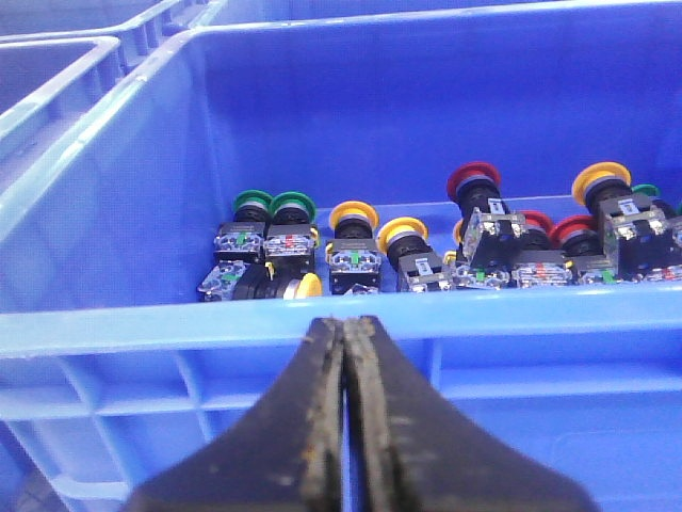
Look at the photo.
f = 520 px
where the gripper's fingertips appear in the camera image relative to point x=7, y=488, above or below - above
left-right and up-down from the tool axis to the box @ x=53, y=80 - 165 millimeters left, 47 millimeters up
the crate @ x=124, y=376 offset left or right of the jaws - 58 millimeters left
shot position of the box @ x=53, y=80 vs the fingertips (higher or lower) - higher
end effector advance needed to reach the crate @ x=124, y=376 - 23 millimeters
